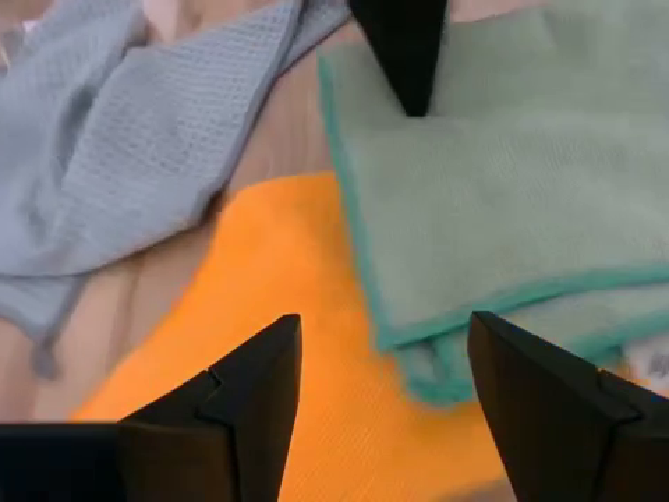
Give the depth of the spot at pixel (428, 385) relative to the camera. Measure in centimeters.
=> 16.7
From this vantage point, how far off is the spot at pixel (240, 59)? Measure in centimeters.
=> 29.9
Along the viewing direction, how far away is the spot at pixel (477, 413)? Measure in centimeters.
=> 17.0
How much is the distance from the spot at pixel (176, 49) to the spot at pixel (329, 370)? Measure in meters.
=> 0.252
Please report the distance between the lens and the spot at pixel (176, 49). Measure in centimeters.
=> 31.3
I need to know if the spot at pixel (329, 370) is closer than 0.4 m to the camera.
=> Yes.
